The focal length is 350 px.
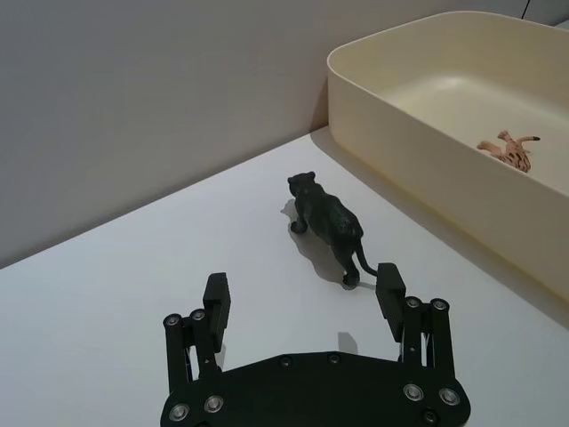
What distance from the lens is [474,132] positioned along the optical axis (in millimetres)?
372

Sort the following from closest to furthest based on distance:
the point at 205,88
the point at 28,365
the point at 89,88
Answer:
the point at 28,365, the point at 89,88, the point at 205,88

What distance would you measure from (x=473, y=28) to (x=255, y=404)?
466 millimetres

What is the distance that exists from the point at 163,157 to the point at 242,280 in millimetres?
123

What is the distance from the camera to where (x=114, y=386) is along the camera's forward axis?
0.625ft

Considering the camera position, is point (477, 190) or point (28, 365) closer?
point (28, 365)

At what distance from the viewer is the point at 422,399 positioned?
0.340ft

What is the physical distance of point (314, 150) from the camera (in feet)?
1.17

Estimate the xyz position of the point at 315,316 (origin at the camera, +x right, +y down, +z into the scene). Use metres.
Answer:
(0.019, 0.069, 0.224)

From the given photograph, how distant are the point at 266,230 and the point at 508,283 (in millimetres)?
177

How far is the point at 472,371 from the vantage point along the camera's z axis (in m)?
0.20

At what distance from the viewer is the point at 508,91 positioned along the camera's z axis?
407 millimetres

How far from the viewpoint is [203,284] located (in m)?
0.24

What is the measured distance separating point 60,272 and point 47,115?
0.11 meters

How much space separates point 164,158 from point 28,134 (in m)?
0.09

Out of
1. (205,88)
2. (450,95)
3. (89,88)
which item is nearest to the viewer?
(89,88)

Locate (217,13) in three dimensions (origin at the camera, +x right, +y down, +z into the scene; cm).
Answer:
(-4.9, -13.9, 24.9)

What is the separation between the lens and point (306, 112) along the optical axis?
0.36 metres

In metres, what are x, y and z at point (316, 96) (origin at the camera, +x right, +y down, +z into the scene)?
(0.031, -0.114, 0.358)

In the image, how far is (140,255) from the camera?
0.26m

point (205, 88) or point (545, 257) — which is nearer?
point (545, 257)

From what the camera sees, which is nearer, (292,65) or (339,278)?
(339,278)

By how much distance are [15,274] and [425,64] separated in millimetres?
458
